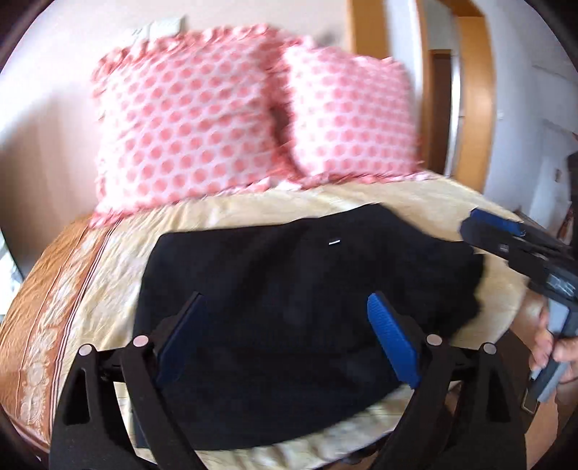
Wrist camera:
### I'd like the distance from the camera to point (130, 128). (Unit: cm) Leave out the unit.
36.6

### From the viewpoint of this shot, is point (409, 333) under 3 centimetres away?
no

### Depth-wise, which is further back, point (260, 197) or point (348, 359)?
point (260, 197)

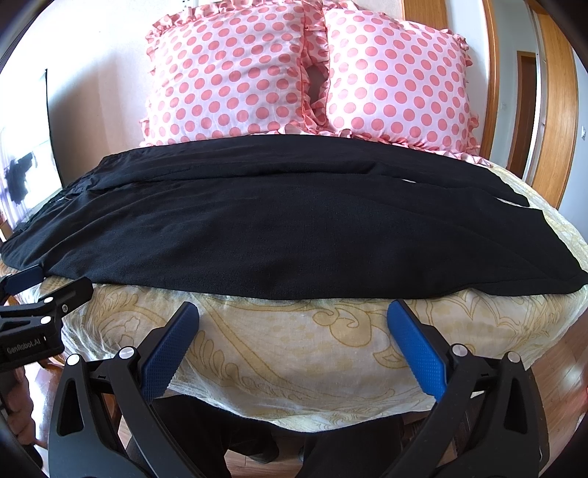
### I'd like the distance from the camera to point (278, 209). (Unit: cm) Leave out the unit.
16.7

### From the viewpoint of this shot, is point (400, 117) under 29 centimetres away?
no

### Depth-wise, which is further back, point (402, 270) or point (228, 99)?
point (228, 99)

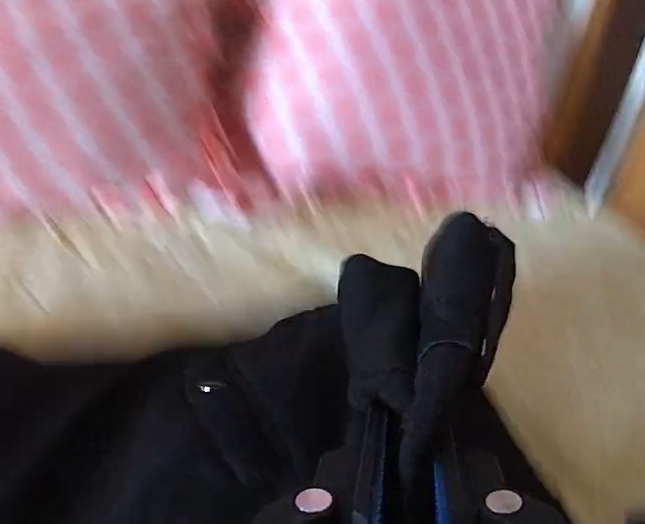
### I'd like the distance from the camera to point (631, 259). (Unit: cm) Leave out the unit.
51.7

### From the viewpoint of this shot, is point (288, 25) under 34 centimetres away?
no

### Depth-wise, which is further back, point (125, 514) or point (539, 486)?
point (539, 486)

